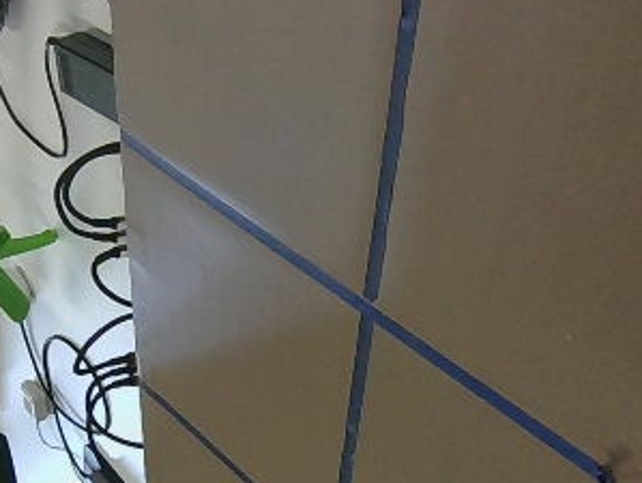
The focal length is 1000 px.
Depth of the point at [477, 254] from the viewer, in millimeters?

The camera is 483mm from the point at [477, 254].

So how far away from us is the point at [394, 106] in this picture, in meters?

Around 0.49m.

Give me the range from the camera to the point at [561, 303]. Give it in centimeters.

About 46cm from the camera.

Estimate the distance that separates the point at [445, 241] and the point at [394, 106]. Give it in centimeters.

It comes to 7cm.

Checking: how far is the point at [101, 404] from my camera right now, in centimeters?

103cm or so.

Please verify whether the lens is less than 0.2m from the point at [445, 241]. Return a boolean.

False

